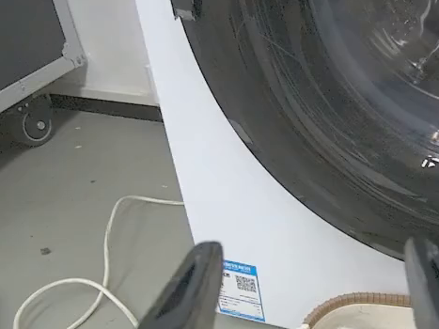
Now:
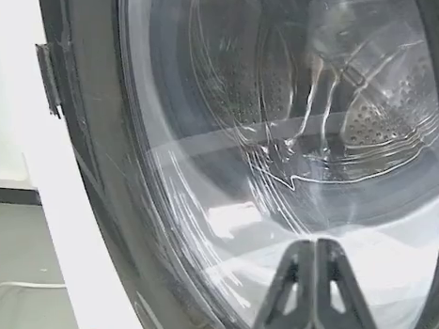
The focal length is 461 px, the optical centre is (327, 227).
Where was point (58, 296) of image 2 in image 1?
[177, 213]
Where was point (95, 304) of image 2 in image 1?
[212, 227]
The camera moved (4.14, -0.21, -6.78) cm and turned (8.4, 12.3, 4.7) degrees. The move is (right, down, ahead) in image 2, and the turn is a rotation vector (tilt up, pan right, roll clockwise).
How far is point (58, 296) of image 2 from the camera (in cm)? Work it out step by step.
Match in image 1: (177, 213)
Lens distortion: small
Without the rotation = (177, 213) rotated by (-8.4, -12.3, -4.7) degrees = (58, 301)
Disparity in y = 301 - 296 = 5 px, too small to triangulate
Depth by eye: about 86.1 cm
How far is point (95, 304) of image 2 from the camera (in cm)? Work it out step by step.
Match in image 1: (212, 227)
Lens distortion: small
Without the rotation = (212, 227) rotated by (-8.4, -12.3, -4.7) degrees = (100, 313)
Disparity in y = 313 - 304 = 9 px, too small to triangulate
Depth by eye: about 56.0 cm
